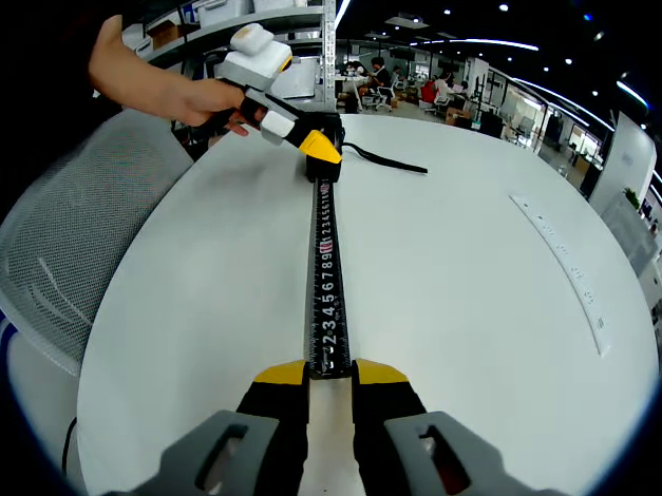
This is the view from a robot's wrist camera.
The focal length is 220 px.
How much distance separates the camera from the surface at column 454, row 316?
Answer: Approximately 14.8cm.
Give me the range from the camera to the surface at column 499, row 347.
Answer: It's about 12.4cm away.
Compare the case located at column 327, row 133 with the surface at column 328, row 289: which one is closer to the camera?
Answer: The surface at column 328, row 289 is in front.
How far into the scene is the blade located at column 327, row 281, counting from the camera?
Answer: Around 15.7cm.
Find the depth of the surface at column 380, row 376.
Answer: Depth: 8.4cm.
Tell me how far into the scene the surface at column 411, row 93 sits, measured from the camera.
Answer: Around 411.3cm.
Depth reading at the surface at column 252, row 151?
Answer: I'd say 37.6cm.
